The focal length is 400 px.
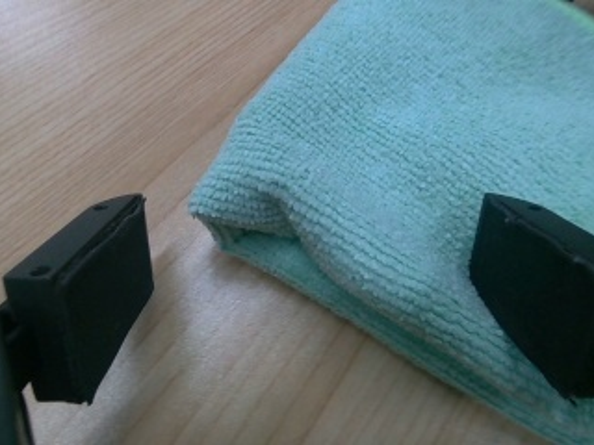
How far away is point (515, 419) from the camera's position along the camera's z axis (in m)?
0.096

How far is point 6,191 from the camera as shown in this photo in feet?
0.374

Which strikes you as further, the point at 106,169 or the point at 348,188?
the point at 106,169

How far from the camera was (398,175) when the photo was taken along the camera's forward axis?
0.323ft

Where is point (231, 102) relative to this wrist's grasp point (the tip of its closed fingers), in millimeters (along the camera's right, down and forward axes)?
(-29, -41, 20)

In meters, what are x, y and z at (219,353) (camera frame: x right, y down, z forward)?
(-0.019, 0.033, 0.100)

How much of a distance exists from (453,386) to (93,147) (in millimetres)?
121

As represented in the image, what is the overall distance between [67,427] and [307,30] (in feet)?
0.468

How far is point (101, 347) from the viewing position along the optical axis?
7.2 centimetres

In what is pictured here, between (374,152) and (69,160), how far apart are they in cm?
9.0

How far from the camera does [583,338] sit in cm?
6.6

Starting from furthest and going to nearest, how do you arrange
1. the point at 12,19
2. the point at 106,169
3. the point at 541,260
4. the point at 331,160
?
1. the point at 12,19
2. the point at 106,169
3. the point at 331,160
4. the point at 541,260

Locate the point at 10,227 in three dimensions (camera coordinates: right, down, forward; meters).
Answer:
(-0.080, 0.001, 0.110)

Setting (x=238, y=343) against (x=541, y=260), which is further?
(x=238, y=343)

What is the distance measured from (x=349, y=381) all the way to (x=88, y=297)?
6.4 cm

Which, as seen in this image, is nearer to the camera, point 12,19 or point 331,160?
point 331,160

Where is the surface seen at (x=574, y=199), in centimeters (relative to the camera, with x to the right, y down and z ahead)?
(7.0, -0.6, 10.3)

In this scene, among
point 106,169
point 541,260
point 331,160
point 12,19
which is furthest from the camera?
point 12,19

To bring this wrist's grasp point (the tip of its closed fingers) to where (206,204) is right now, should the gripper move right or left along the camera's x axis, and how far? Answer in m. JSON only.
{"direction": "left", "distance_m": 0.028}

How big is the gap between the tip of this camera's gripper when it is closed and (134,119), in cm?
7.0

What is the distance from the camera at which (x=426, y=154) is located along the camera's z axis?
10.0 centimetres

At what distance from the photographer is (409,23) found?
4.53 inches

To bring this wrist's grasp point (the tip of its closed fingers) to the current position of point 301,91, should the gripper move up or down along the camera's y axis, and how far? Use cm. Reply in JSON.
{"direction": "up", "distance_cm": 3.5}

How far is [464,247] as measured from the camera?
0.312 ft

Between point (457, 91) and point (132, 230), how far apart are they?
9.1 centimetres

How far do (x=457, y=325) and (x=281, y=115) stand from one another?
6.2 centimetres

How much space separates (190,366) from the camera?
99 mm
